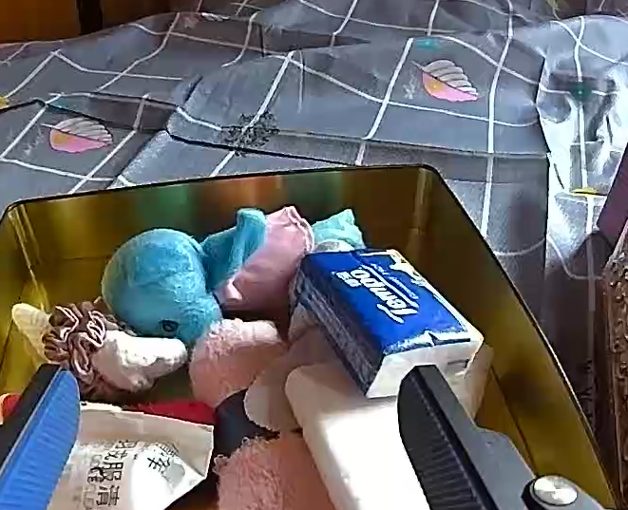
Question: Judging by depth only, is the blue Tempo tissue pack at column 384, row 317 nearer to the viewer than the white sponge block at column 374, row 488?
Answer: No

Question: please estimate depth for point column 468, row 268
A rough figure will do.
Answer: 325 millimetres

Question: Find the depth of the pink plush at column 275, row 493. A rough figure will do.
Answer: 205 millimetres

Question: How far does the gold metal tin at column 61, row 227 lie from the point of view of this shot? A rough figure will do.
Answer: 344 millimetres

Question: How far do you reckon the white sponge block at column 374, row 488 is from the blue plush at column 161, row 284? A rough figure will do.
Answer: 140 millimetres

Question: How far is point column 183, row 28 beyond the blue plush at column 161, row 284 as seen from the camera? A rough figure will do.
Answer: 407 millimetres

